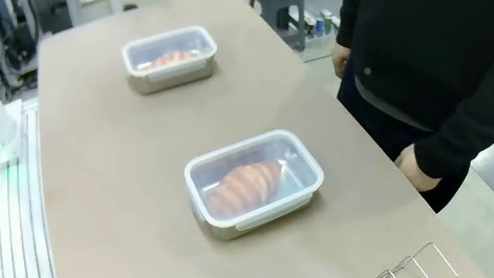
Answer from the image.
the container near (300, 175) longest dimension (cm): 19.7
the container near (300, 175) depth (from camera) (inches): 24.1
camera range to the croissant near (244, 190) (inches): 22.0
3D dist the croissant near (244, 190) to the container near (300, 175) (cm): 10.1
